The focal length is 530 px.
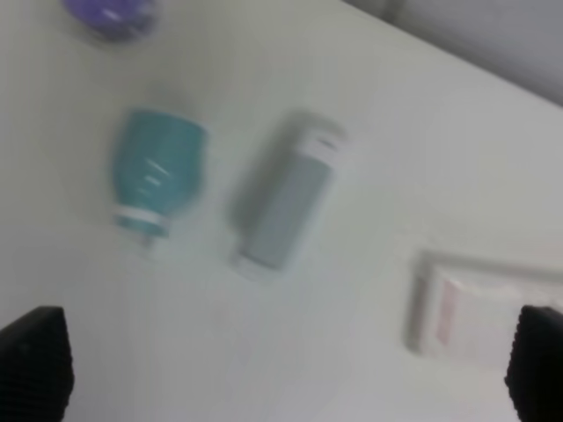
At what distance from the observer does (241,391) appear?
0.435 m

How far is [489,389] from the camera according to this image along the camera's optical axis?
439mm

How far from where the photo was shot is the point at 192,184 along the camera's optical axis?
407 mm

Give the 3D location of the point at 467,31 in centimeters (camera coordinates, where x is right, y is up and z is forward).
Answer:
(17.6, 17.3, 51.7)

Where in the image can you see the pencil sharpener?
[157, 180]

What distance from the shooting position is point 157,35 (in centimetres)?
48.6

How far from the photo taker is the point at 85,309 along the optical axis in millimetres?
445

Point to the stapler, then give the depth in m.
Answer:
(288, 207), 0.455 m

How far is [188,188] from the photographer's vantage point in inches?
15.91

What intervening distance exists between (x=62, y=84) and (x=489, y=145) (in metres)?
0.379

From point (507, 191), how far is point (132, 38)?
356 mm

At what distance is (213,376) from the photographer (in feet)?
1.433

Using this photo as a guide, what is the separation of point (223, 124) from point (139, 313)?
17.6 cm

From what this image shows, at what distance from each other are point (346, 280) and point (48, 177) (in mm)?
269

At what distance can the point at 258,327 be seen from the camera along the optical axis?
0.443 m

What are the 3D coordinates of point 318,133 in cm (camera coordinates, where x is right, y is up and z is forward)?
(3.1, 6.9, 47.2)
